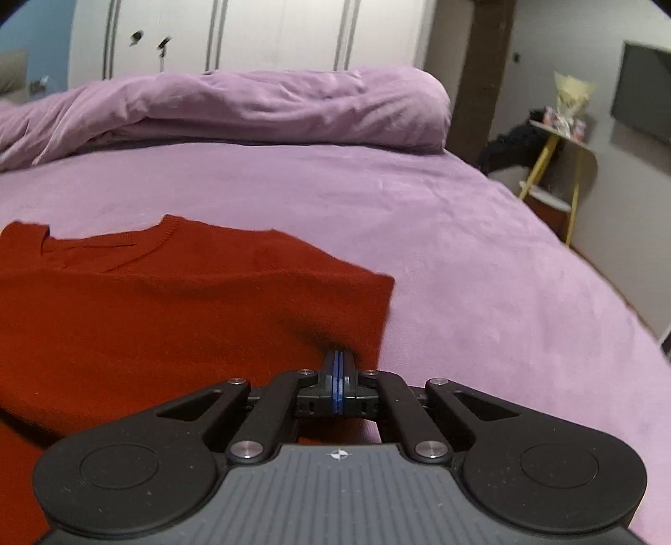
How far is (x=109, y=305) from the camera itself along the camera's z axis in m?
0.164

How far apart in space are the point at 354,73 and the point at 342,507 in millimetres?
894

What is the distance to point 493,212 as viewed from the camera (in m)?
0.395

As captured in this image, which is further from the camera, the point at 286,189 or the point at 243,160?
the point at 243,160

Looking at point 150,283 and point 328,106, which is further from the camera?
point 328,106

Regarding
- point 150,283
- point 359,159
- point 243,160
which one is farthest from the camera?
point 359,159

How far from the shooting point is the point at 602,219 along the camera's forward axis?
1361mm

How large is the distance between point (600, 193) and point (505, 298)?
192.4 centimetres

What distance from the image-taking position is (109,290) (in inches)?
6.83

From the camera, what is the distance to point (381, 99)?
1.954ft

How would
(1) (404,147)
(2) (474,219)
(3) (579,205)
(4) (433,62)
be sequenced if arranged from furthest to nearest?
(4) (433,62) > (3) (579,205) > (1) (404,147) > (2) (474,219)

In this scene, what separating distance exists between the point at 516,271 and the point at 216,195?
337 millimetres

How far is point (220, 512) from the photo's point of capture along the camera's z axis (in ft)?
0.124

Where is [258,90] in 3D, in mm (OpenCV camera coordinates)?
(-171, -408, 550)

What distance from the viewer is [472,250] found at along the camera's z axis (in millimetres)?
293

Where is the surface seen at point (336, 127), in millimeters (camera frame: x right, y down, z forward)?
(-7, -331, 600)

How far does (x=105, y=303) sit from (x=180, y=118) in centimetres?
55.0

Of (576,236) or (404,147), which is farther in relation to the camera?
(576,236)

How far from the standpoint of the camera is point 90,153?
1.673 ft

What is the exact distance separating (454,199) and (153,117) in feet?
2.070

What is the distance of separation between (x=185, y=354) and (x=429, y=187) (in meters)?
0.408

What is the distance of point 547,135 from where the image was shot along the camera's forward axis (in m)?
1.497

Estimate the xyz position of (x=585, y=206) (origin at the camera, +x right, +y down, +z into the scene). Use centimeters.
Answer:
(156.5, -50.1, 149.4)
